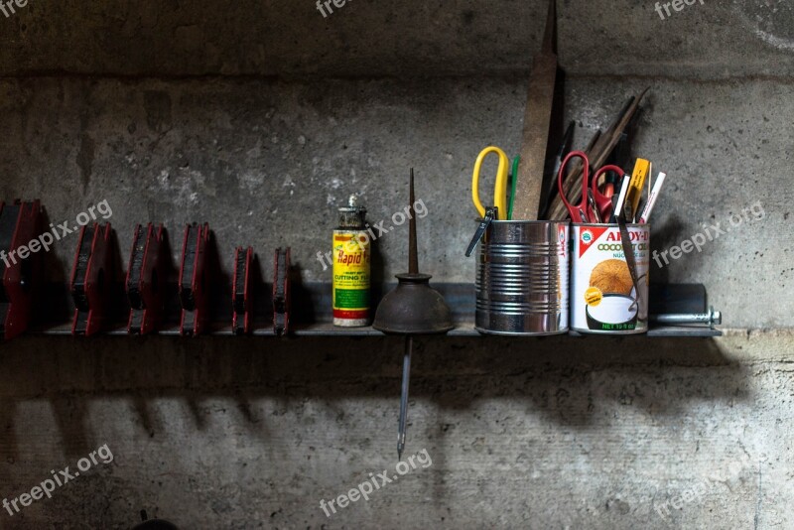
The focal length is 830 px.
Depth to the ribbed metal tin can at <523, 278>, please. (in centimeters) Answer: About 82.5 centimeters.
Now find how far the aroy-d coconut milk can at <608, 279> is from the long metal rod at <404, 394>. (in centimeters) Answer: The distance is about 24.0 centimeters.
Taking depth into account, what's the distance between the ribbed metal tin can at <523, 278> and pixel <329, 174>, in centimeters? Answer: Close to 25.2 centimeters.
